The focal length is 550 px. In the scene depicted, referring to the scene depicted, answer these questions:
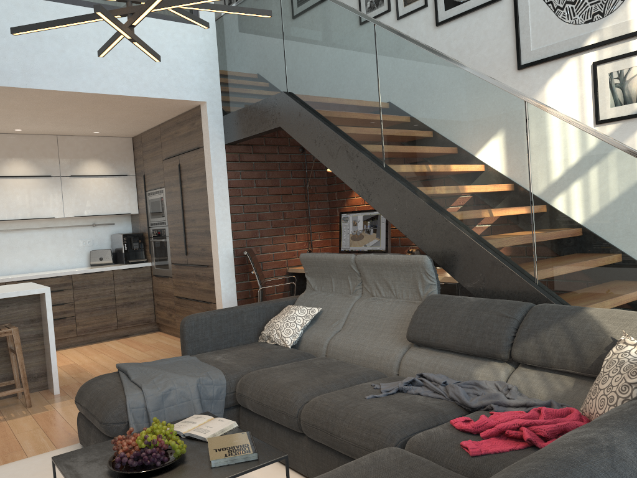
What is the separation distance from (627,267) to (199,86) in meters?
3.95

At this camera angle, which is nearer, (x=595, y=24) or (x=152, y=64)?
(x=595, y=24)

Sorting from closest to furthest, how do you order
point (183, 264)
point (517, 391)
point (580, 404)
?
point (580, 404), point (517, 391), point (183, 264)

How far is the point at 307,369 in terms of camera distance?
10.0ft

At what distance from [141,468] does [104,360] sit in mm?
3667

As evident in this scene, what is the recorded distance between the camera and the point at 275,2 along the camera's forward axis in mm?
4487

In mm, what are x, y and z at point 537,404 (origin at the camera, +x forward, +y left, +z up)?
(2164, -860, -650)

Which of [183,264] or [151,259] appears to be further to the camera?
[151,259]

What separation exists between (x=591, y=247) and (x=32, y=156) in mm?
5793

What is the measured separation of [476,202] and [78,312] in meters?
4.83

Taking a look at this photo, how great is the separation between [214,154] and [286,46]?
51.3 inches

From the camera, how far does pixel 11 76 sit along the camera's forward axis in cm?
419

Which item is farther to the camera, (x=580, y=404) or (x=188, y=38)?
(x=188, y=38)

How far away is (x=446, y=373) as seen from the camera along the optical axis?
272 cm

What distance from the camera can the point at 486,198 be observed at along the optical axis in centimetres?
302

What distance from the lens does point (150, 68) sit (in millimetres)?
4841

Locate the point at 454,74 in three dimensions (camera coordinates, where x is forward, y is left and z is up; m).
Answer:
(3.13, -0.77, 0.93)

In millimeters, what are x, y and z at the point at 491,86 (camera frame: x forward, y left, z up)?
(2943, -921, 815)

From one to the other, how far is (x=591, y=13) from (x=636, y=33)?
0.34 metres

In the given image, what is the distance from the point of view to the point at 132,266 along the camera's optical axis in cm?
652

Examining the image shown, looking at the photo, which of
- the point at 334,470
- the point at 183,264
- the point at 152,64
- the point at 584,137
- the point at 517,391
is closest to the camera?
the point at 334,470

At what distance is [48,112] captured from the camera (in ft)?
16.8

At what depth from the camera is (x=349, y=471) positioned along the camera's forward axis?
1.79 meters
